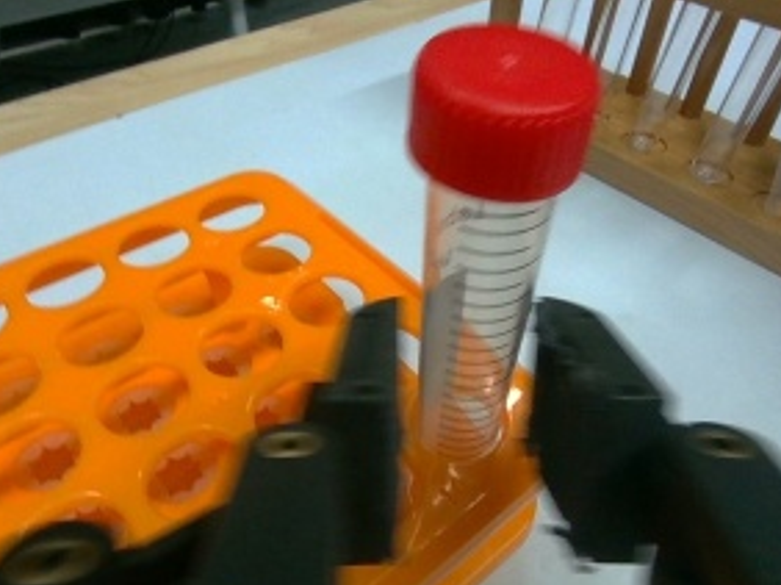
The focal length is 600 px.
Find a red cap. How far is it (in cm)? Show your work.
Position in the image: (505, 84)
Endpoints: (413, 98), (591, 127)
Apparent size = sqrt((591 - 413)^2 + (127 - 98)^2) = 180 px
Real size: about 1.7 cm
Distance from the camera = focal length * real size / apparent size = 600 * 1.7 / 180 = 5.7 cm
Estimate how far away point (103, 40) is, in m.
1.824
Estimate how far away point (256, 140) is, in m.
0.283
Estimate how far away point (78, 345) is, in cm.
13.3
